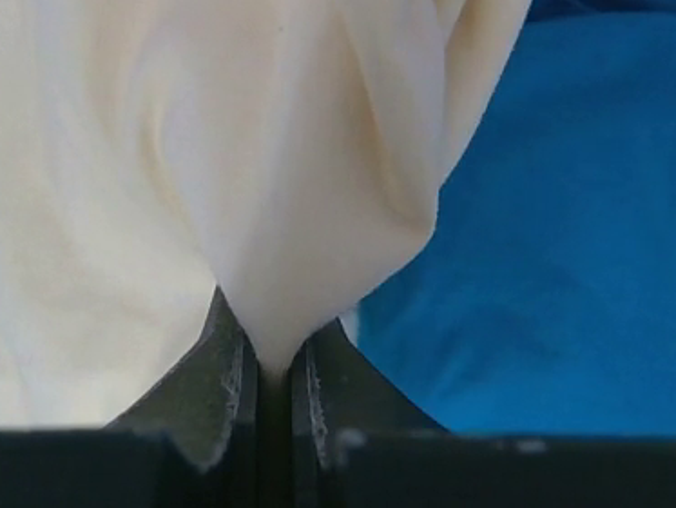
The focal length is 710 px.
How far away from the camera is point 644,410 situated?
27.0 centimetres

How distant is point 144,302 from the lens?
0.685 ft

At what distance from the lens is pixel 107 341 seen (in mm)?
220

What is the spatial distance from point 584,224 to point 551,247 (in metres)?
0.013

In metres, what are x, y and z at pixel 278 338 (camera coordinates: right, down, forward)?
(-0.009, 0.012, 0.106)

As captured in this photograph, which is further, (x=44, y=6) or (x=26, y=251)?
(x=26, y=251)

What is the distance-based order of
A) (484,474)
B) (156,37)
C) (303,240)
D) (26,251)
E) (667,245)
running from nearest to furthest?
(484,474), (303,240), (156,37), (26,251), (667,245)

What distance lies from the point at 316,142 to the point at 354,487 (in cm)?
9.2

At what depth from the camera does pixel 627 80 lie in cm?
22.9

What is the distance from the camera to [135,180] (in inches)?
7.20

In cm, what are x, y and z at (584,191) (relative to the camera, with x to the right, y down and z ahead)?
(8.2, -2.1, 24.2)

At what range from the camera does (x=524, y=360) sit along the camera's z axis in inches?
10.33

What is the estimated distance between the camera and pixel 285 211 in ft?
0.392

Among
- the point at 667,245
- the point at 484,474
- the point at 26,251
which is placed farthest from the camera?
the point at 667,245

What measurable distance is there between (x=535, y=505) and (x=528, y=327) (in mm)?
233

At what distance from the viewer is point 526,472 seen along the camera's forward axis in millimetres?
34

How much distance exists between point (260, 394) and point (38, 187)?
0.490ft

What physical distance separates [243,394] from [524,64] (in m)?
0.171

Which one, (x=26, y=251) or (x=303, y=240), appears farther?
(x=26, y=251)

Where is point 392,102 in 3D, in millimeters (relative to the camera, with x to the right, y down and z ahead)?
(10, -27, 127)

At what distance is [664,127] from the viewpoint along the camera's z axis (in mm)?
235

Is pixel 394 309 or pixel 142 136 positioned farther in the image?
pixel 394 309

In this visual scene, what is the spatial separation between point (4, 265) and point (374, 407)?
177 millimetres
